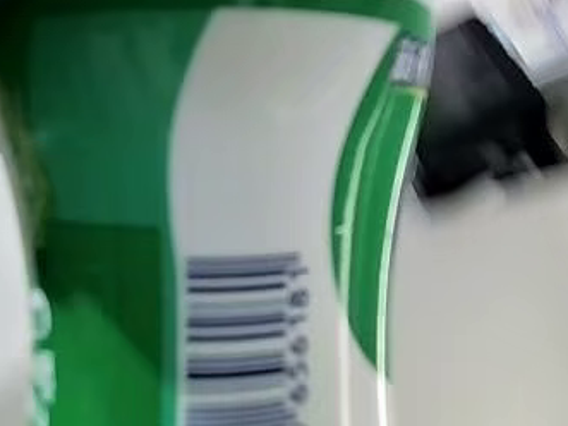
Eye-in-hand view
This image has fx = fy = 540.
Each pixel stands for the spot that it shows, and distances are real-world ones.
A straight line from the spot at <165, 304> to the spot at <426, 0> would be 2.0 inches long.
The spot at <120, 182> is at a depth of 2.4 inches.
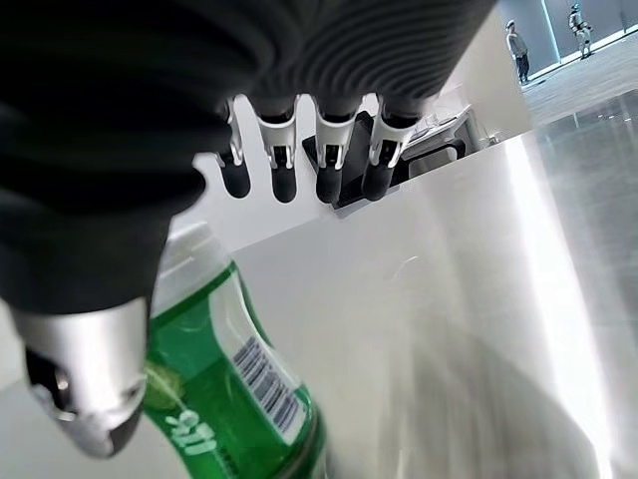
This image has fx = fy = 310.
A straight line from the spot at <378, 369> to the spot at <191, 445> would be 3.7 inches long.
The spot at <93, 135> is at a depth of 1.7 inches.
